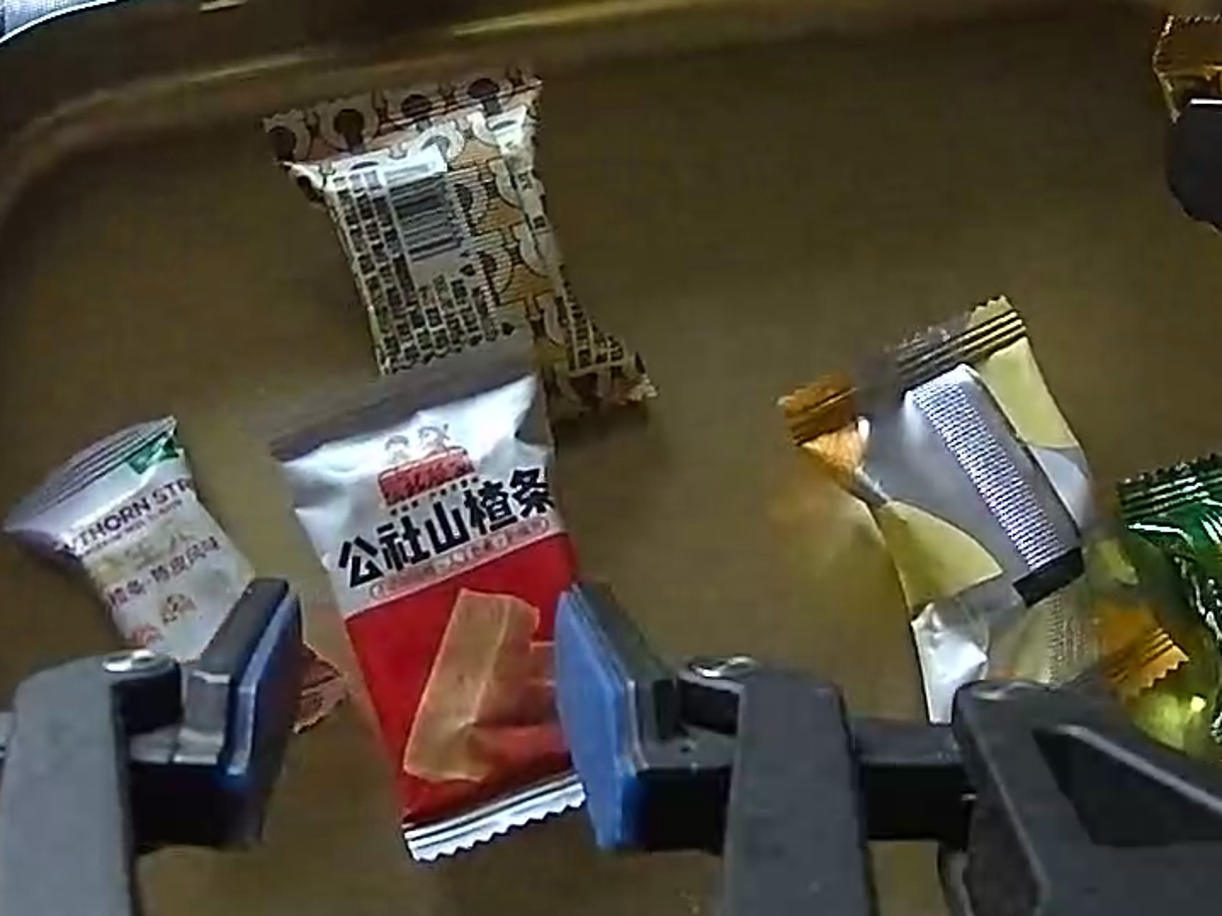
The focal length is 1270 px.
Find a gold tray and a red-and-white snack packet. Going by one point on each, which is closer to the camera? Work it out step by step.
Gold tray: at (825, 123), depth ≈ 25.9 cm
Red-and-white snack packet: at (418, 491), depth ≈ 20.7 cm
Compare the depths: 20.7 < 25.9
Closer: red-and-white snack packet
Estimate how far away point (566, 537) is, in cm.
20.1
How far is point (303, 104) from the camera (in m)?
0.262
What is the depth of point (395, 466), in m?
0.210
